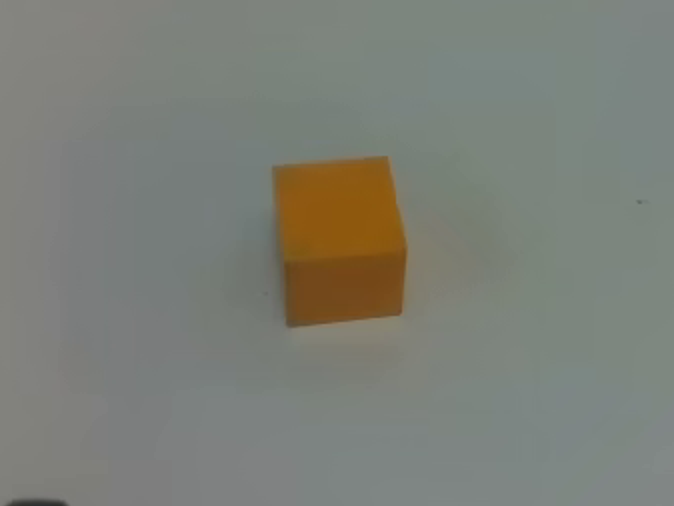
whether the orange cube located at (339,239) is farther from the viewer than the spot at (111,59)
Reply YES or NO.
NO.
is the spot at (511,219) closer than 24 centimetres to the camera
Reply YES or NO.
NO.
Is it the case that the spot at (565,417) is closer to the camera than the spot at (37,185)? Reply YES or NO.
YES.
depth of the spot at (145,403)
40.1 centimetres.
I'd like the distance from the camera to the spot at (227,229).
44.1 centimetres.
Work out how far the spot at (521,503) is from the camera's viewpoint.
37.6 centimetres.
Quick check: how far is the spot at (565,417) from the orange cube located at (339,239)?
9.4 centimetres.
